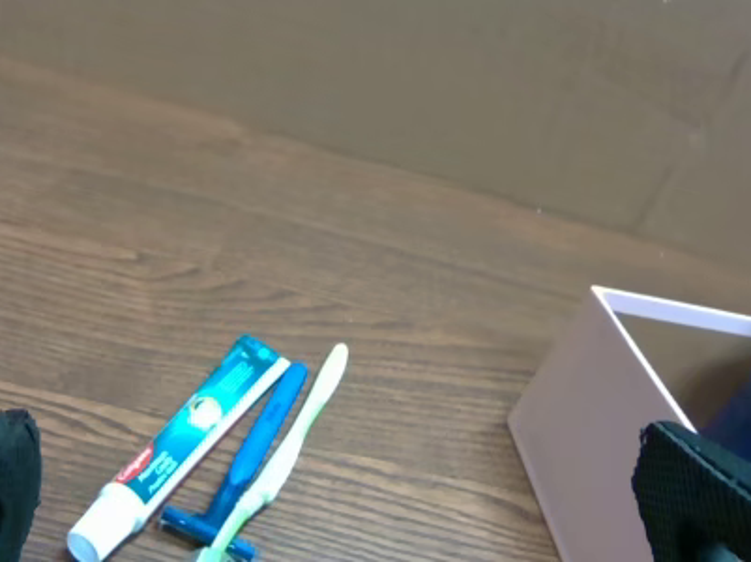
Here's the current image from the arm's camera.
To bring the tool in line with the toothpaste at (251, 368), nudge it left.
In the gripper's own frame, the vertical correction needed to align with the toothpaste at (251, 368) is 0.133 metres down.
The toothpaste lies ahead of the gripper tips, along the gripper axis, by 0.181 metres.
